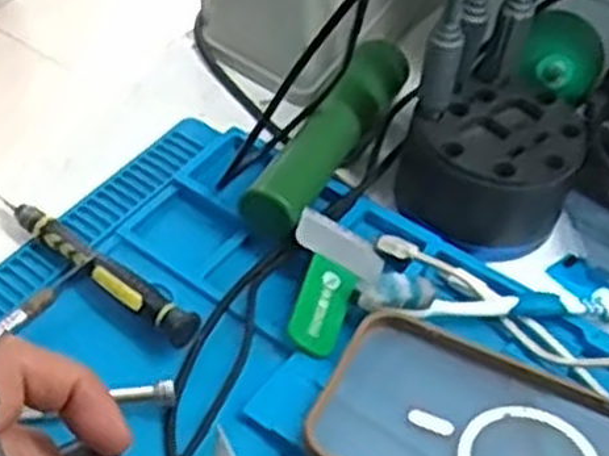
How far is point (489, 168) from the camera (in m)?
0.464
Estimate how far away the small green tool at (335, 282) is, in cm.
44.8
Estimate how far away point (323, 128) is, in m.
0.494
